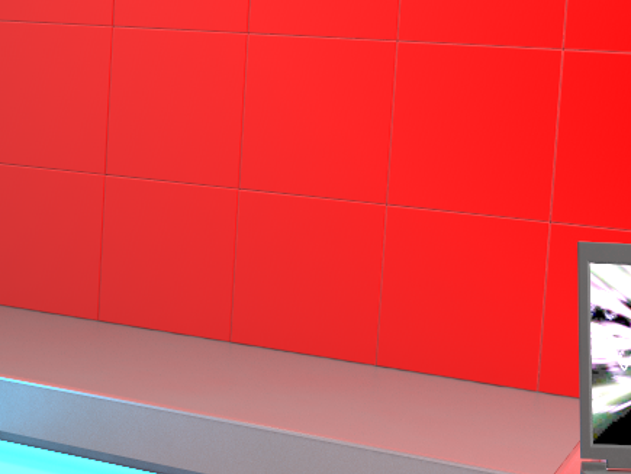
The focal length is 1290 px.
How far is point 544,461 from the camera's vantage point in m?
3.16

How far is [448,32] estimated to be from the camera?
3808mm

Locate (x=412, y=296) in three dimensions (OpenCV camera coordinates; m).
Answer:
(0.29, 0.18, 3.94)

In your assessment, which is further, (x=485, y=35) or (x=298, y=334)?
(x=298, y=334)

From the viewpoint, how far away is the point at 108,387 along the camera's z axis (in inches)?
140

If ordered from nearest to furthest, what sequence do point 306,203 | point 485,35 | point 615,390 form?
point 615,390
point 485,35
point 306,203

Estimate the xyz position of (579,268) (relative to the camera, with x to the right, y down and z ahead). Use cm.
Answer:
(32, 4, 160)

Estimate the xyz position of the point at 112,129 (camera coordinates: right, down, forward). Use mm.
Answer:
(-681, -360, 4279)

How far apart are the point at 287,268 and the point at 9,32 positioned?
1304 millimetres

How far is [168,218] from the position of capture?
4230 millimetres

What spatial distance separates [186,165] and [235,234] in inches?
11.0

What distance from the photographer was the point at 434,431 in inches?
132

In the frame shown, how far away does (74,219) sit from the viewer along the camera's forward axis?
14.3 feet

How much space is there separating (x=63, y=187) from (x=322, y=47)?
3.50ft

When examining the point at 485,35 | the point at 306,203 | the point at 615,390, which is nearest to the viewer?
the point at 615,390

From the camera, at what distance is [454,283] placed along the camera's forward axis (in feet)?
12.7

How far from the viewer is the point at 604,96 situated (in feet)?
12.0

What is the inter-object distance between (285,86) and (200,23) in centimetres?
36

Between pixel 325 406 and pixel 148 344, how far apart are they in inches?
32.0

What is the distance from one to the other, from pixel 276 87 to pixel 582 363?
8.43ft

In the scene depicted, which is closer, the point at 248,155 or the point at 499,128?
the point at 499,128

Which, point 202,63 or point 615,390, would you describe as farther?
point 202,63

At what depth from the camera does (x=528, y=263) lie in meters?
3.79
